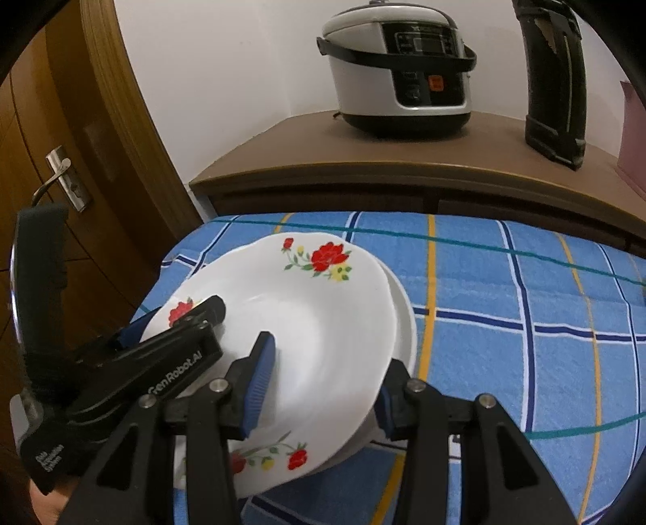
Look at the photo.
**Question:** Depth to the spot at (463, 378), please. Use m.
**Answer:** 0.122 m, roughly.

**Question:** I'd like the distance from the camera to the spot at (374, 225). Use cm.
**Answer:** I'd say 23.4 cm.

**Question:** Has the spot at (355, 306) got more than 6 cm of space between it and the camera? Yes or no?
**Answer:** yes

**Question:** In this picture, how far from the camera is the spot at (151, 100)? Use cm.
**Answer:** Roughly 24.3 cm from the viewpoint.

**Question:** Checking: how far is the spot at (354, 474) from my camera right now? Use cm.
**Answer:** The spot at (354, 474) sits about 10.2 cm away.

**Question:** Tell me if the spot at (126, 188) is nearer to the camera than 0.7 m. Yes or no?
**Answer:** yes

